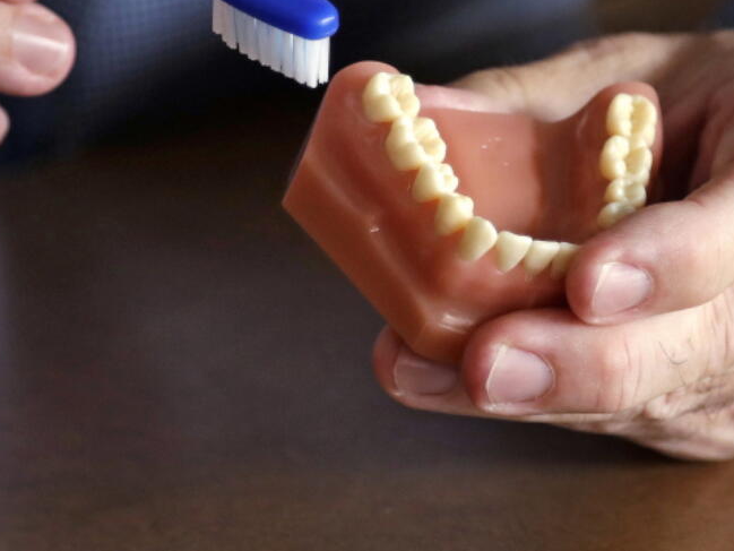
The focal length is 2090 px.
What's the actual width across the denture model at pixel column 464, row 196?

6.1 centimetres

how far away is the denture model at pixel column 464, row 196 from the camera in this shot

47.0 centimetres

